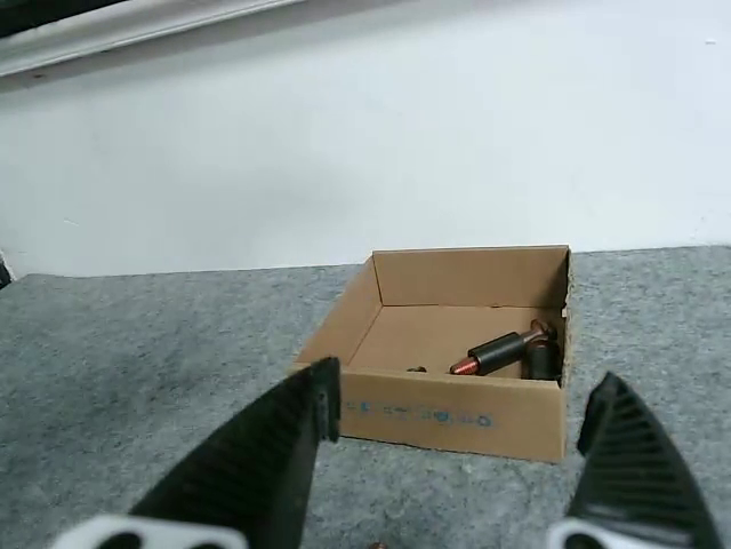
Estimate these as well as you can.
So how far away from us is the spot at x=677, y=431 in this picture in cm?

Approximately 26.8 cm.

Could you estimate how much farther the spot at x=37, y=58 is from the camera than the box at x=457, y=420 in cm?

Estimated 21.1 cm.

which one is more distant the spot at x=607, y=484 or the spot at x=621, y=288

The spot at x=621, y=288.

